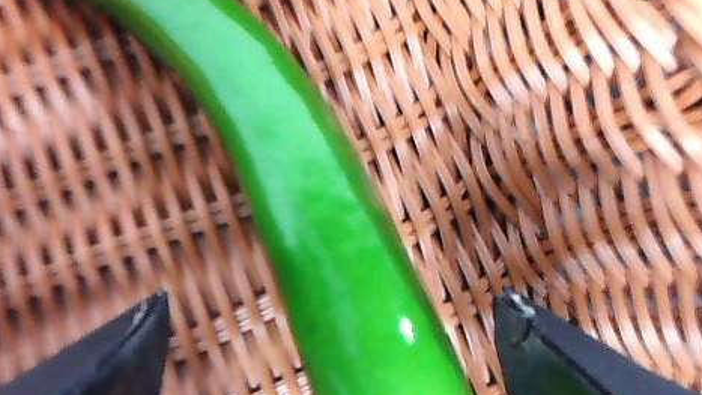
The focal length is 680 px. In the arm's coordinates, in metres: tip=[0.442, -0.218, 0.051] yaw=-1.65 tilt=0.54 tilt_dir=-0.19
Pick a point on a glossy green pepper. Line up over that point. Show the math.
Glossy green pepper: at (307, 220)
Going straight down, the gripper lands at: (334, 313)
Offset right in the picture ≈ -0.005 m
Offset up in the picture ≈ 0.017 m
Picture right, in the arm's axes = (cos(yaw), sin(yaw)) = (cos(-1.65), sin(-1.65)) = (-0.079, -0.997)
Picture up, in the arm's axes = (-sin(yaw), cos(yaw)) = (0.997, -0.079)
Move = offset right × picture right + offset up × picture up = -0.005 × (-0.079, -0.997) + 0.017 × (0.997, -0.079) = (0.017, 0.004) m
Target = tip + move = (0.442, -0.218) + (0.017, 0.004) = (0.459, -0.214) m
Distance to move = √(0.017² + 0.004²) = 0.017 m
Lined up before the move (within 0.02 m)? 0.017 < 0.02, so yes
